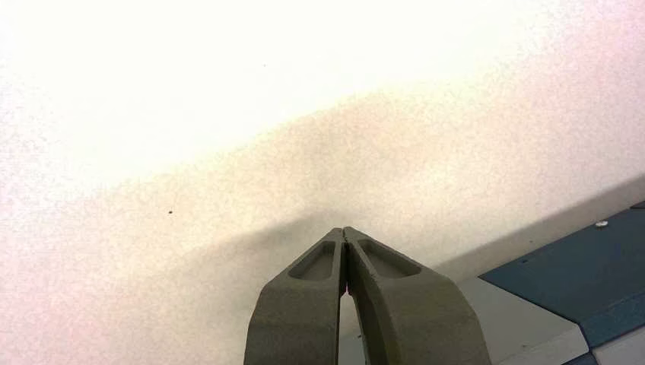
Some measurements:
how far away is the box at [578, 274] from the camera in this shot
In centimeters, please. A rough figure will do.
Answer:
15 cm.
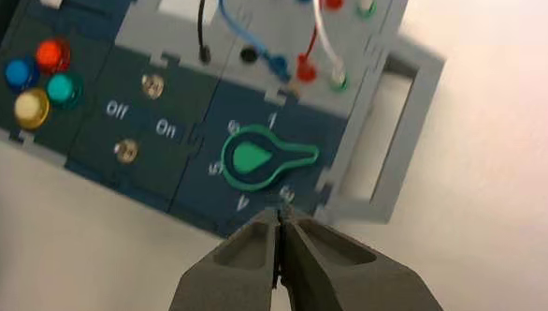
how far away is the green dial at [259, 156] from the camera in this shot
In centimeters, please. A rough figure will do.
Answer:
26 cm.
